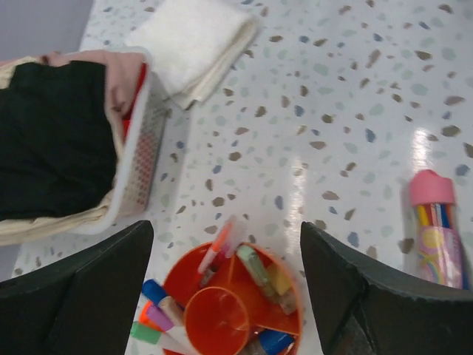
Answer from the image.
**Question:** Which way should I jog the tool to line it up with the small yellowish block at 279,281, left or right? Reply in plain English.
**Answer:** right

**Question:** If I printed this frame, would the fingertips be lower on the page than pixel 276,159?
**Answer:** Yes.

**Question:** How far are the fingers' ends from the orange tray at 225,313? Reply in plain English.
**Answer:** That's about 201 mm.

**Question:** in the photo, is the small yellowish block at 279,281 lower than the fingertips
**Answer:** Yes.

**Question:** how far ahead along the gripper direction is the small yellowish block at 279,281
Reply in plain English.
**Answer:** The small yellowish block at 279,281 is 44 mm ahead.

